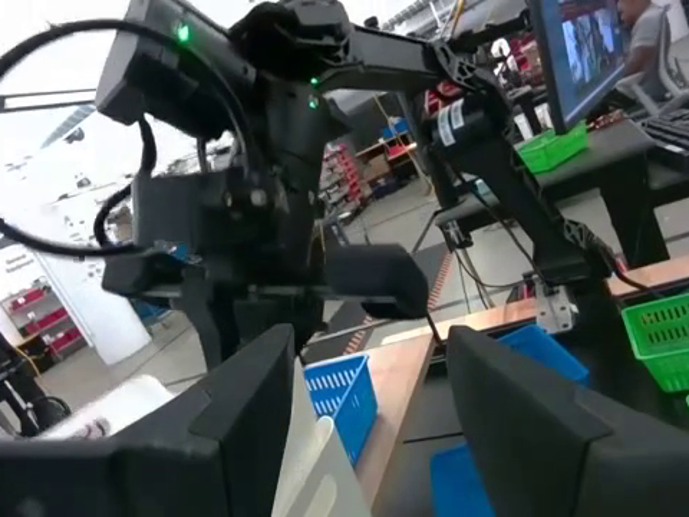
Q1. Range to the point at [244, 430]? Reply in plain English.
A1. It's 66 mm away.

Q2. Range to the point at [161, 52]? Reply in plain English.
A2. It's 220 mm away.

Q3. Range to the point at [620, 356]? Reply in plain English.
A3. It's 610 mm away.

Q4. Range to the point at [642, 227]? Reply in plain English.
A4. It's 1009 mm away.

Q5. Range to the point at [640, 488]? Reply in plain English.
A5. It's 50 mm away.

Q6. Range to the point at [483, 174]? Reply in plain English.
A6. It's 539 mm away.

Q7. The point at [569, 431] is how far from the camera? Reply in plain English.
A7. About 62 mm.

